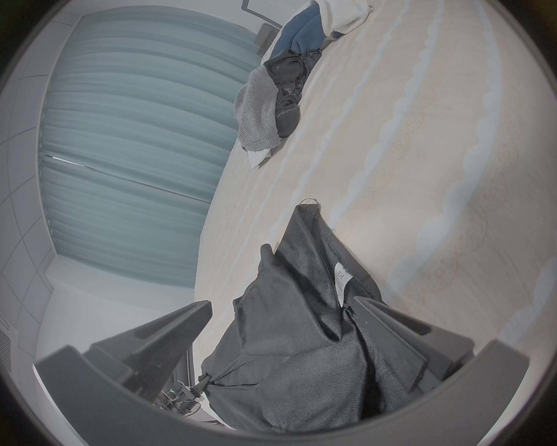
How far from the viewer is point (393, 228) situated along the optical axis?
0.302ft

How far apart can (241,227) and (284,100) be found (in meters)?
0.295

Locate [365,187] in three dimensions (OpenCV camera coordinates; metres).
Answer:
(0.074, -0.030, 0.118)

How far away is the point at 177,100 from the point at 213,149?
560 millimetres

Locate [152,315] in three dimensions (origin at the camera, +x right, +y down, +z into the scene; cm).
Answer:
(-182.3, 132.5, 160.9)

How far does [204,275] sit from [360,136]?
801 millimetres

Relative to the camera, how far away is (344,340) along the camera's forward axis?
0.287ft

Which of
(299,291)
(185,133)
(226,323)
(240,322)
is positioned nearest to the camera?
(299,291)

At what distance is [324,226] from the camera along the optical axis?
0.479ft

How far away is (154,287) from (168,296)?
0.260 metres

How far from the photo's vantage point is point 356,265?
0.107 meters

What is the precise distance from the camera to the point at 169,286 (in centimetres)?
203.1

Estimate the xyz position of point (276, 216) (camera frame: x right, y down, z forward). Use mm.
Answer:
(-3, -9, 234)

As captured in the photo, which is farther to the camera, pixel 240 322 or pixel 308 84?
pixel 308 84

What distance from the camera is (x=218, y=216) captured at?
0.732 m

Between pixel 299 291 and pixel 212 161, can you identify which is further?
pixel 212 161

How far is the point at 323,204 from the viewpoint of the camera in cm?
15.7

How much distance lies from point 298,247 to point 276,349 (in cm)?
11.1

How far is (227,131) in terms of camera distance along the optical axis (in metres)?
1.236

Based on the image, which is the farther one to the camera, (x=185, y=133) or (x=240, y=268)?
(x=185, y=133)

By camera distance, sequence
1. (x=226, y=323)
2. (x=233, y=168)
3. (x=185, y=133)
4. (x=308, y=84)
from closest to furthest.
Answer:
(x=308, y=84) < (x=226, y=323) < (x=233, y=168) < (x=185, y=133)

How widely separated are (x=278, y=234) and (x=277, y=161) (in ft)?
0.487

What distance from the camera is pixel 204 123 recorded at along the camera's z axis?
3.708ft
